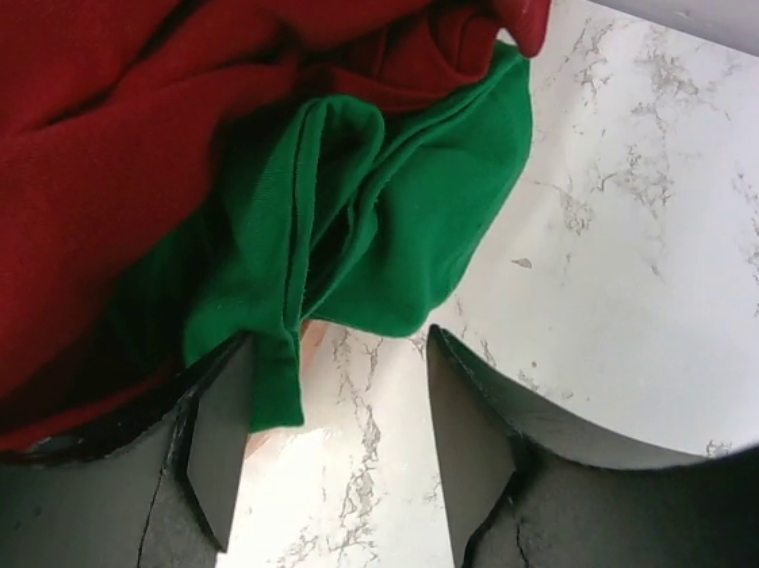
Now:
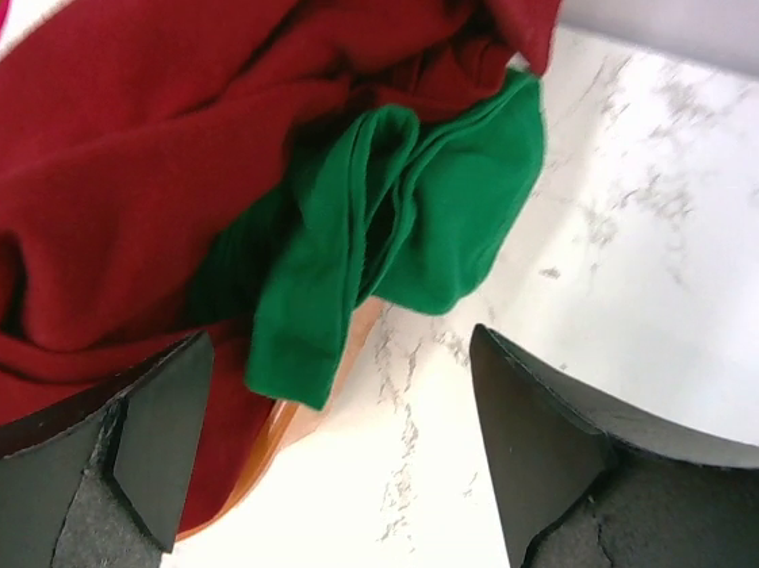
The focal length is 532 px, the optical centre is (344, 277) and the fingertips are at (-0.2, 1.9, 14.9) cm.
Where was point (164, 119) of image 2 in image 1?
[36, 123]
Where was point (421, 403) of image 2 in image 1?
[383, 403]
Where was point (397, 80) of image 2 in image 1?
[357, 61]
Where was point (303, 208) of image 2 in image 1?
[236, 228]
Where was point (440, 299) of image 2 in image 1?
[408, 320]
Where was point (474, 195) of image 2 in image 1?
[449, 198]
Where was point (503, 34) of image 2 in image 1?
[496, 5]
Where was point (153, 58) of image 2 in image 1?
[11, 34]
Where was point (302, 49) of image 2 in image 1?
[229, 23]
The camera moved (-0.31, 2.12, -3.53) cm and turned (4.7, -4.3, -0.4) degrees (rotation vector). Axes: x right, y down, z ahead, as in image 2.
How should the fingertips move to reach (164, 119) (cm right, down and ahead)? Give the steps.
Same point in image 1: (36, 123)
Lens distortion: small
With the camera's turn undone = (36, 123) rotated by (-4.7, 4.3, 0.4) degrees = (93, 172)
Shift in x = 93 - 164 = -71 px
Pixels from centre = 93 - 344 = -251 px
Depth = (focal length * move right - pixels from centre * move ahead) / shift = (532 * (-0.31) - (-251) * (-3.53)) / (-71) = (-164.92 - 886.03) / (-71) = -1050.95 / (-71) = 14.8 cm
Right of the camera = (x - centre x) * depth / focal length = (164 - 344) * 14.8 / 532 = -5.0 cm
Down from the camera = (y - centre y) * depth / focal length = (119 - 277) * 14.8 / 532 = -4.4 cm
From the fingertips = (right, down, depth) - fingertips = (-5.0, -4.4, 14.8) - (-0.2, 1.9, 14.9) = (-4.8, -6.3, -0.1) cm
Between the fingers? no
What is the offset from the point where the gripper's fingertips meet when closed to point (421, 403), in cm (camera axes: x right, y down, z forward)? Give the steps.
Same point in image 1: (383, 403)
Lens distortion: small
With the camera's turn undone = (383, 403) rotated by (-4.7, 4.3, 0.4) degrees = (424, 452)
Shift in y = 452 - 403 = 49 px
Pixels from centre = 452 - 277 = 175 px
Depth = (focal length * move down - pixels from centre * move ahead) / shift = (532 * 2.12 - 175 * (-3.53)) / 49 = (1127.84 - (-617.75)) / 49 = 1745.59 / 49 = 35.6 cm
Right of the camera = (x - centre x) * depth / focal length = (421 - 344) * 35.6 / 532 = 5.2 cm
Down from the camera = (y - centre y) * depth / focal length = (403 - 277) * 35.6 / 532 = 8.4 cm
From the fingertips = (right, down, depth) - fingertips = (5.2, 8.4, 35.6) - (-0.2, 1.9, 14.9) = (5.4, 6.5, 20.7) cm
Between the fingers? no
